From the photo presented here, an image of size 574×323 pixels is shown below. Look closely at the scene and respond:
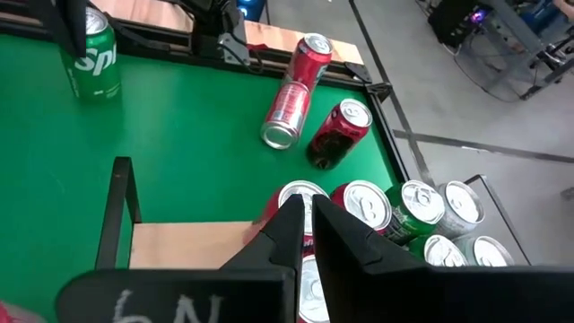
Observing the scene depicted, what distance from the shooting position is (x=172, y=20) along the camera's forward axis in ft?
1.920

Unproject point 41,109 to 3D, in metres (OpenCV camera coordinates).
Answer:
(-0.338, -0.070, 0.403)

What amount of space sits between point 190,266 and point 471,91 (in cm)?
316.7

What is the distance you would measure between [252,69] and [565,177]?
310.7 cm

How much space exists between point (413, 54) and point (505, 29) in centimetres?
107.8

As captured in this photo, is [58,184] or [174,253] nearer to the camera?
[174,253]

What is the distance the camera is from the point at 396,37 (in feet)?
9.301

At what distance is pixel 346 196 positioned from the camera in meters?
0.291

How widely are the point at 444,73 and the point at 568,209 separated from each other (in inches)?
58.10

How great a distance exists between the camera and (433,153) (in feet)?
6.709

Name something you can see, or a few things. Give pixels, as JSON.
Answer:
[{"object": "green can", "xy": [90, 45]}]

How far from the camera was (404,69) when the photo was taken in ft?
8.342

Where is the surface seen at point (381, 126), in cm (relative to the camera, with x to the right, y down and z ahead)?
(20.8, -7.1, 62.5)

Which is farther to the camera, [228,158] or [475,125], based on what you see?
[475,125]

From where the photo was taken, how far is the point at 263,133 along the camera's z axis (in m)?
0.482

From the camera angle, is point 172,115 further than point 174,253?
Yes

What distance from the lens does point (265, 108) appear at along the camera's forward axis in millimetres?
550

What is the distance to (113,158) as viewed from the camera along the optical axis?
400mm
